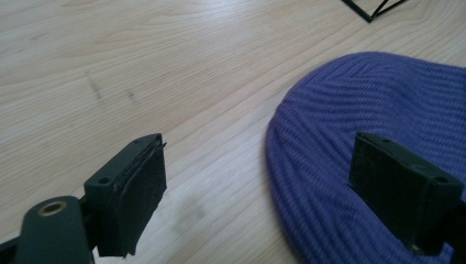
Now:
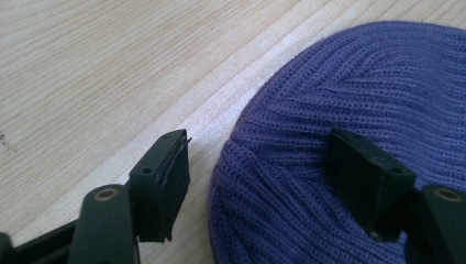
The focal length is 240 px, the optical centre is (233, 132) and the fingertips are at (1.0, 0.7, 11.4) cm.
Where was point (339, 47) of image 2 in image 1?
[348, 61]
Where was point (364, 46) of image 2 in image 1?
[363, 60]
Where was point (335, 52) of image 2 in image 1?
[346, 63]
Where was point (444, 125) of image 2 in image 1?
[422, 112]
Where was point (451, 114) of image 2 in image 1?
[426, 106]
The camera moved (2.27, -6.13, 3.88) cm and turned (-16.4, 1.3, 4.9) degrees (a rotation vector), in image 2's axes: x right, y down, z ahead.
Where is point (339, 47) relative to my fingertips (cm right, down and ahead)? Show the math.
Match in image 1: (348, 61)
Lens distortion: small
With the camera's turn undone = (348, 61) rotated by (16.4, -1.3, -4.9) degrees = (347, -33)
Parallax in y = -33 - 47 = -80 px
Pixels from centre = -33 - 132 = -165 px
Depth = (focal length × move down - pixels from centre × move ahead) / parallax = (240 × (-6.13) - (-165) × 3.88) / (-80) = (-1471.2 - (-640.2)) / (-80) = -831 / (-80) = 10.4 cm
Right of the camera = (x - centre x) × depth / focal length = (339 - 233) × 10.4 / 240 = 4.6 cm
Down from the camera = (y - centre y) × depth / focal length = (47 - 132) × 10.4 / 240 = -3.7 cm
Offset = (right, down, depth) - fingertips = (4.6, -3.7, 10.4) - (1.0, 0.7, 11.4) = (3.6, -4.4, -1.0) cm
Between the fingers? no
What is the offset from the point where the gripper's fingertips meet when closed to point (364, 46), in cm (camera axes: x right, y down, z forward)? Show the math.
Match in image 1: (363, 60)
Lens distortion: small
With the camera's turn undone = (363, 60) rotated by (16.4, -1.3, -4.9) degrees = (364, -36)
Parallax in y = -36 - 46 = -82 px
Pixels from centre = -36 - 132 = -168 px
Depth = (focal length × move down - pixels from centre × move ahead) / parallax = (240 × (-6.13) - (-168) × 3.88) / (-82) = (-1471.2 - (-651.84)) / (-82) = -819.36 / (-82) = 10.0 cm
Right of the camera = (x - centre x) × depth / focal length = (364 - 233) × 10.0 / 240 = 5.5 cm
Down from the camera = (y - centre y) × depth / focal length = (46 - 132) × 10.0 / 240 = -3.6 cm
Offset = (right, down, depth) - fingertips = (5.5, -3.6, 10.0) - (1.0, 0.7, 11.4) = (4.5, -4.3, -1.4) cm
Between the fingers? no
